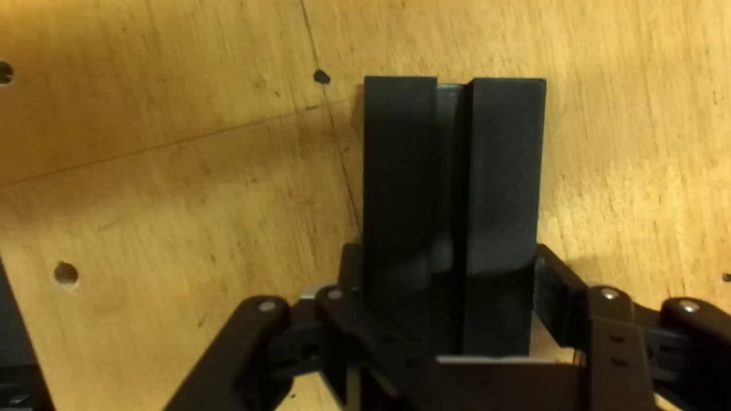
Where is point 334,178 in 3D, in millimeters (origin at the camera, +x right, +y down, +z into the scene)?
(-13, -11, 164)

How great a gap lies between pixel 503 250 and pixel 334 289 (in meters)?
0.07

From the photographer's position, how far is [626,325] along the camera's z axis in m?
0.10

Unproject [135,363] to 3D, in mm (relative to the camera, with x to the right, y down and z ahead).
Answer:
(-96, 65, 174)

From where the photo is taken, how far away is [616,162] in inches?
6.43

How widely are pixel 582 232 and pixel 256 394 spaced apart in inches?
5.36

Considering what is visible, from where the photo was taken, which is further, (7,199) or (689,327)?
(7,199)

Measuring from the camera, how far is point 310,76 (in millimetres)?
159

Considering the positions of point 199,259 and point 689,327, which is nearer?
point 689,327

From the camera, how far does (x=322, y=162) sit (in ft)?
0.54

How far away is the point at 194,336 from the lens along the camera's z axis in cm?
17.2

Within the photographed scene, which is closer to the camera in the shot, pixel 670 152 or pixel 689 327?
pixel 689 327

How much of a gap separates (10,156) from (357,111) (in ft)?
0.45

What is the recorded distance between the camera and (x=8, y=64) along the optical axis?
0.520 feet

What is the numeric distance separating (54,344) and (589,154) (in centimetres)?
22.9

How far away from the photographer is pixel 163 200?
165 millimetres

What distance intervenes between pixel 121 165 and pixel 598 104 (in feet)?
0.61

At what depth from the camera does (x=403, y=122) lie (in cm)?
14.7

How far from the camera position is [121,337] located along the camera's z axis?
0.17 m

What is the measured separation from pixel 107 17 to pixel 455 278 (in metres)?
0.16

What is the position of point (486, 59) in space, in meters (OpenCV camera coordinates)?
(0.045, -0.056, 0.158)
